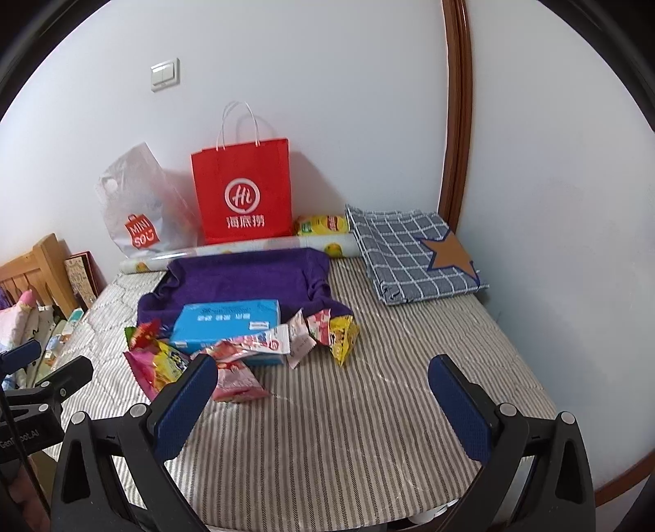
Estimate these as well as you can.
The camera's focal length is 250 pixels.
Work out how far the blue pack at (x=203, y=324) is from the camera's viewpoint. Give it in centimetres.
~31.7 centimetres

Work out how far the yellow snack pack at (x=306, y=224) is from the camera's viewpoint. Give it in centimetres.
~64.0 centimetres

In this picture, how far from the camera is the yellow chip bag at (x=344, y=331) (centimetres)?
~33.3 centimetres

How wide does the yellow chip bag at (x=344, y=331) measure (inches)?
~1.4 inches

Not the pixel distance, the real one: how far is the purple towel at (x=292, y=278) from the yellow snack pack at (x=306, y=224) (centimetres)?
~19.1 centimetres

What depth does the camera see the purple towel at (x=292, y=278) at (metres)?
~0.513 metres

